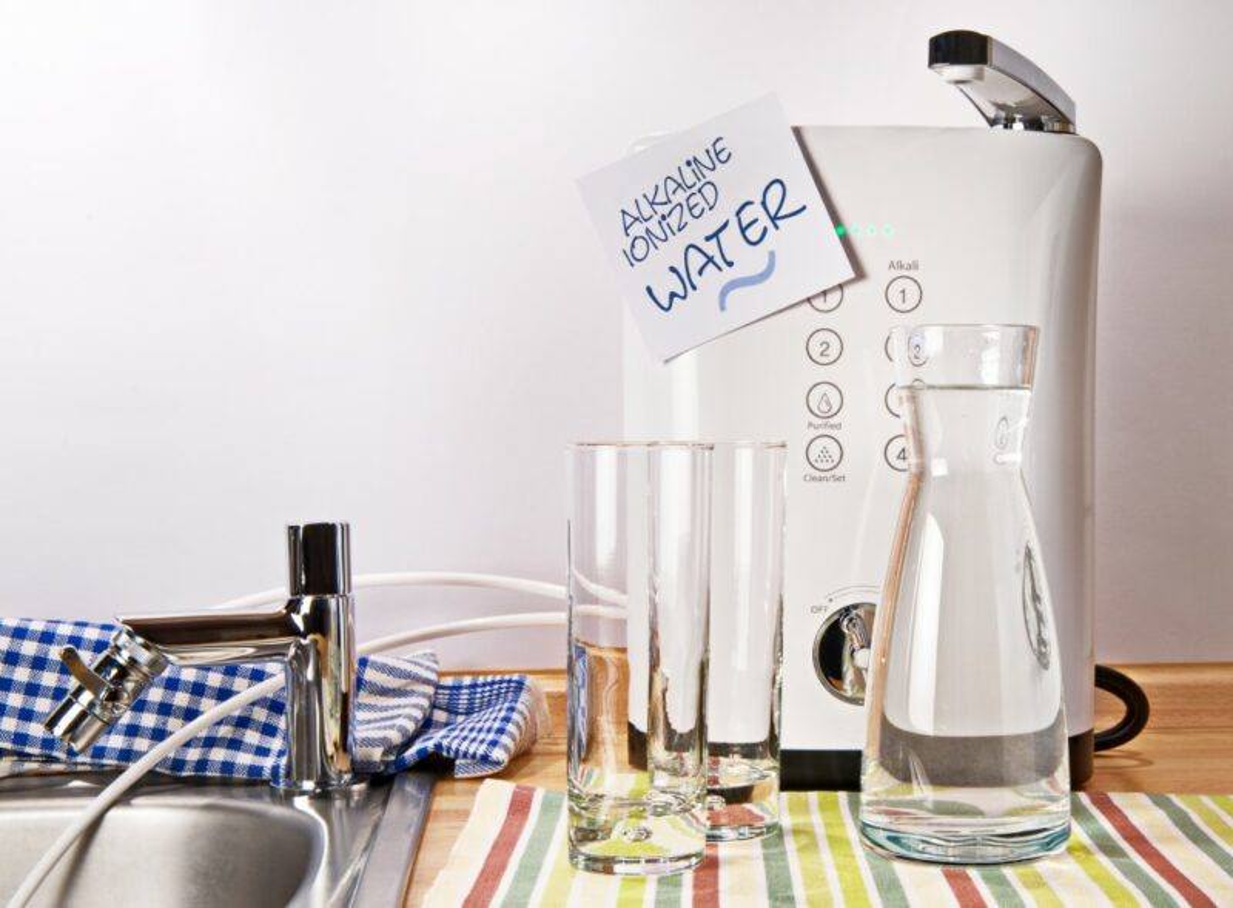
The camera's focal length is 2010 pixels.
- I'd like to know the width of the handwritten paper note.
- about 106 millimeters
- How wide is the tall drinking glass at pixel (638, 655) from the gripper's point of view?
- about 61 millimeters
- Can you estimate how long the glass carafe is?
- about 249 millimeters
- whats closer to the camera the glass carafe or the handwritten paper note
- the glass carafe
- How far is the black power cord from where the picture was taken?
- about 1169 millimeters
